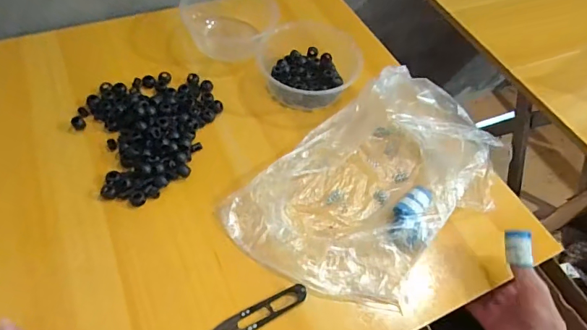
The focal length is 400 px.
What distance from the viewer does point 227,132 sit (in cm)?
52.7

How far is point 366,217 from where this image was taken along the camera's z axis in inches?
18.75

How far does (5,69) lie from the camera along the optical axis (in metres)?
0.558

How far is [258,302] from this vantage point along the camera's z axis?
0.405 metres

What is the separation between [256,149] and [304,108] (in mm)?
100

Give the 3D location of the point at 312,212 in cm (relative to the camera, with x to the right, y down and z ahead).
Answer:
(2.2, 5.5, 47.3)

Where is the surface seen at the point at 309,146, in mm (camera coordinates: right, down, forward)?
(20, -23, 509)

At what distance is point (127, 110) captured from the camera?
20.34 inches

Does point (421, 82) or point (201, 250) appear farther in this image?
point (421, 82)

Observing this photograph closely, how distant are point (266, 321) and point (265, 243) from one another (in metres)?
0.081

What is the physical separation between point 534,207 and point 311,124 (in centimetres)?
87.4

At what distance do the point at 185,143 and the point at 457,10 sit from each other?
1.090 meters

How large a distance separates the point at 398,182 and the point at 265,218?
0.174m

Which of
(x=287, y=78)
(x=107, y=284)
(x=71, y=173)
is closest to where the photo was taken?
(x=107, y=284)

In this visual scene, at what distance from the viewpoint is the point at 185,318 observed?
393mm

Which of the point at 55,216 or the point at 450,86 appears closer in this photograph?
the point at 55,216

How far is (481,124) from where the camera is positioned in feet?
3.543

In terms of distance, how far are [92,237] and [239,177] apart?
6.85 inches

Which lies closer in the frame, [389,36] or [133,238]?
[133,238]

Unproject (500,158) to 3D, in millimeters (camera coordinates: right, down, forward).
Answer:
(477, -14, 930)

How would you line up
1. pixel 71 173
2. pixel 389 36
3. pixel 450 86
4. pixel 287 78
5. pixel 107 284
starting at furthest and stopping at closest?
pixel 450 86 > pixel 389 36 > pixel 287 78 > pixel 71 173 > pixel 107 284

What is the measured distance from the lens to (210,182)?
485mm

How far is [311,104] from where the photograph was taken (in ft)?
1.866
